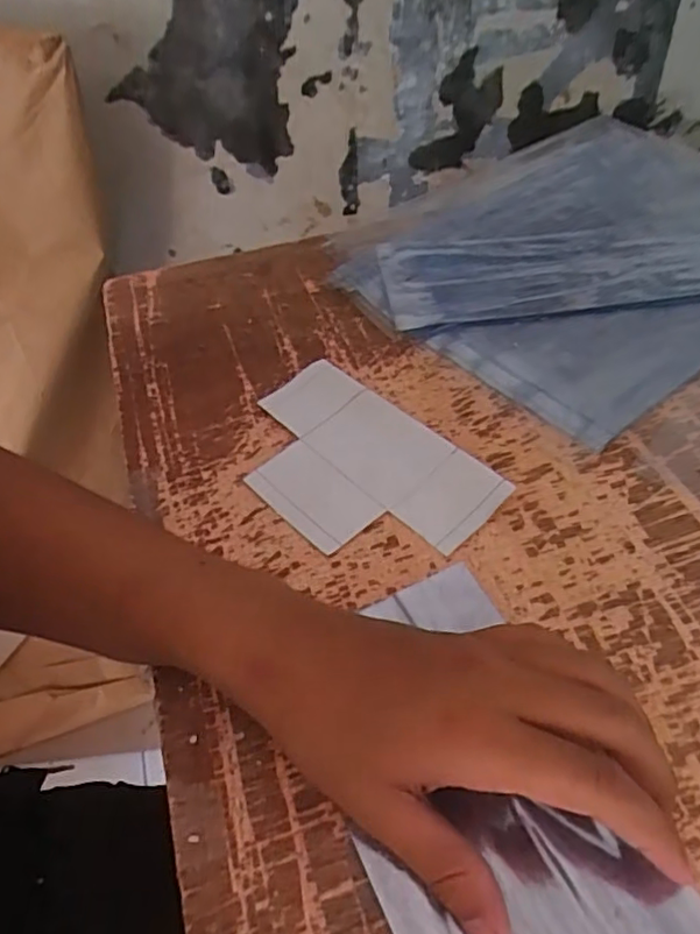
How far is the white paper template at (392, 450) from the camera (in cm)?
39.8
